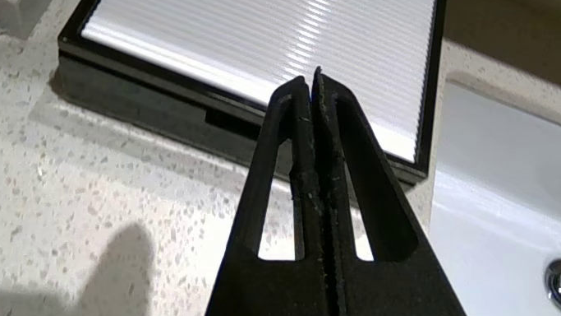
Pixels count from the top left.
If I'm looking through this camera, how far away is the point at column 39, row 196? In mm, please. Just the number.
Answer:
307
Estimate the true distance between the point at column 200, row 146 and the point at column 320, row 33. In mm, please. Just the number.
Answer:
103
Who is nearer to the camera, the point at column 500, row 88 or the point at column 32, row 9?
Answer:
point at column 32, row 9
What distance separates the point at column 320, row 33 from the camera? In mm, please. Just the number.
Answer:
327
How far does the point at column 384, row 71 sit from the point at column 32, row 9? In mm, please. Just the number.
Answer:
225
